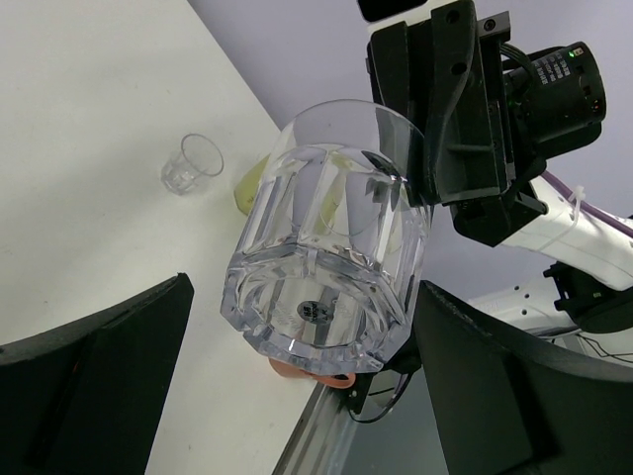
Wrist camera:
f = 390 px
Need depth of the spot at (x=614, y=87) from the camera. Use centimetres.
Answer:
59.3 centimetres
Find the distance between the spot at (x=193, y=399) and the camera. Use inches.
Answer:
17.3 inches
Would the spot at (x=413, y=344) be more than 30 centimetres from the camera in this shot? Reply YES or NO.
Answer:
YES
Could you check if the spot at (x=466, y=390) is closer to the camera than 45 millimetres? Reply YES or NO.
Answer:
NO
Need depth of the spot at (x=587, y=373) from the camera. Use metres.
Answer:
0.064 metres
